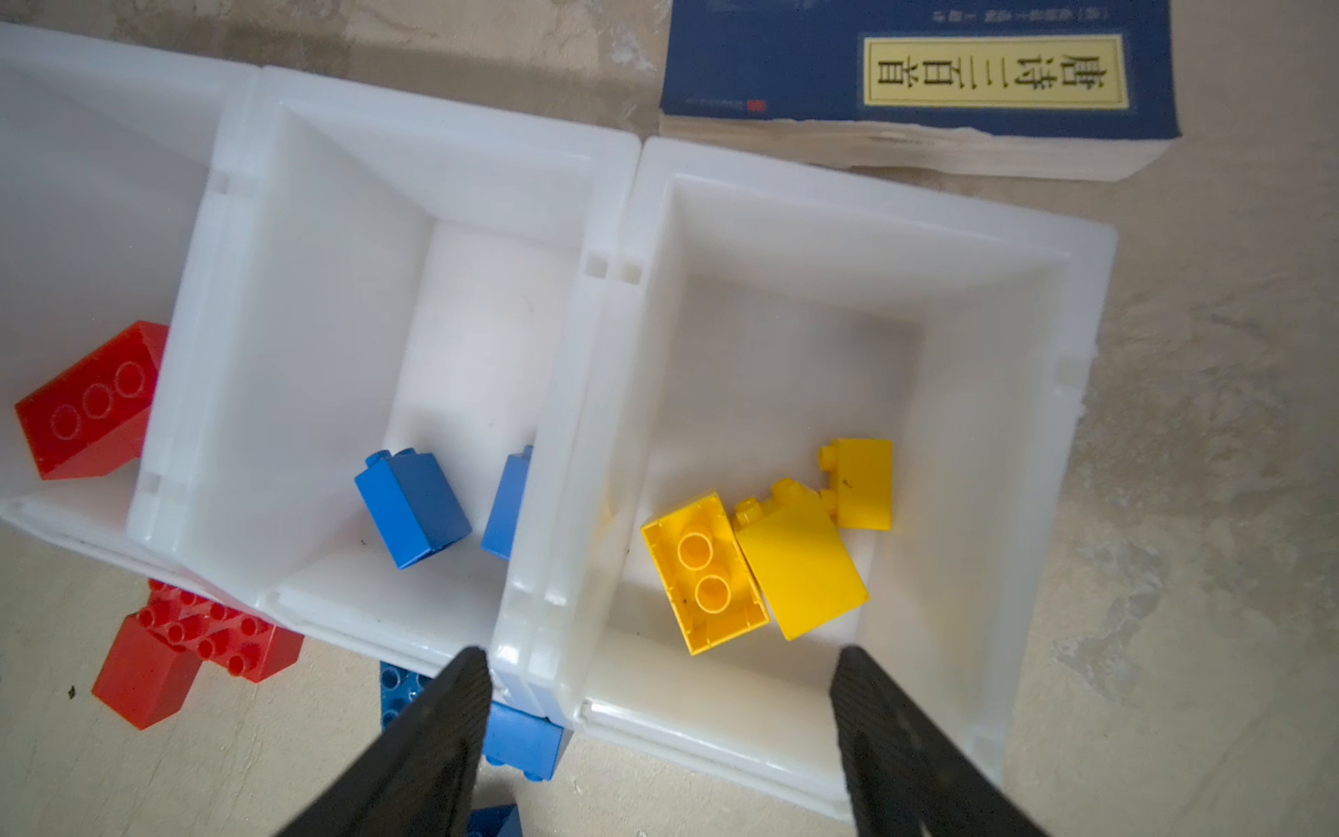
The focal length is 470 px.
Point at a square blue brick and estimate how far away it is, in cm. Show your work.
Location: (406, 492)
Opposite edges: (384, 450), (437, 552)
Apparent size = sqrt((437 - 384)**2 + (552 - 450)**2) = 115 px
True size ~ 4.3 cm
Depth = focal length * true size / apparent size = 470 * 4.3 / 115 = 17.6 cm
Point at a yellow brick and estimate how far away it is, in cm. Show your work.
Location: (802, 565)
Opposite edges: (754, 575), (838, 534)
Apparent size = sqrt((838 - 754)**2 + (575 - 534)**2) = 93 px
True size ~ 3.2 cm
Depth = focal length * true size / apparent size = 470 * 3.2 / 93 = 16.2 cm
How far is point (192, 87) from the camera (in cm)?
15.0
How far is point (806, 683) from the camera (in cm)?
19.3
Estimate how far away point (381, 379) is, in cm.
20.7
